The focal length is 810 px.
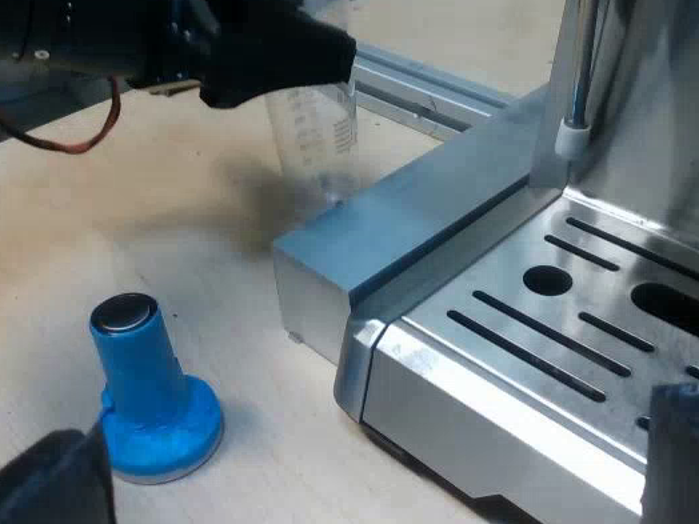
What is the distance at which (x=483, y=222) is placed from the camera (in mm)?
360

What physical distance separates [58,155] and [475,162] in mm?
285

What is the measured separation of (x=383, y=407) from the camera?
0.307m

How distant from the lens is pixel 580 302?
1.003ft

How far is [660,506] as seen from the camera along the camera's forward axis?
0.104 m

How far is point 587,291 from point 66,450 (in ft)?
0.819

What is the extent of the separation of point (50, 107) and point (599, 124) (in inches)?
85.28

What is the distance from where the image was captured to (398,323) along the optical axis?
303 mm

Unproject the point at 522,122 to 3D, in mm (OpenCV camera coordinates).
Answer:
(90, -73, 427)

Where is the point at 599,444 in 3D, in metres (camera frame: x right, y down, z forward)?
(0.078, 0.057, 0.254)

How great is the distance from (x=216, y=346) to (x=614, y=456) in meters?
0.196

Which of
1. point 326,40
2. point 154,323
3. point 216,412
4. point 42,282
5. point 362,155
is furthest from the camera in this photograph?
point 362,155

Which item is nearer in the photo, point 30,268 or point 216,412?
point 216,412

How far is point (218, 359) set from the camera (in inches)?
14.75

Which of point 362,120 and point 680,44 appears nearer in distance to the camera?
point 680,44

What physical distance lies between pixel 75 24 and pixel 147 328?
124 millimetres

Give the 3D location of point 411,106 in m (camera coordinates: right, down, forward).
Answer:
(0.040, -0.101, 0.529)

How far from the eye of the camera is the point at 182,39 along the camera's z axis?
330mm

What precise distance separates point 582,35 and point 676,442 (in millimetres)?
245

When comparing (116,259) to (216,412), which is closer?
(216,412)

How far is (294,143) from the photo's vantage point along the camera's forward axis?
412 mm

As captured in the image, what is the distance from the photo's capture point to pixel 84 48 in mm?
330

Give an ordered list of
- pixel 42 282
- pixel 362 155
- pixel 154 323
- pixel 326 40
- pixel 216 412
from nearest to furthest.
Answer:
pixel 154 323
pixel 216 412
pixel 326 40
pixel 42 282
pixel 362 155
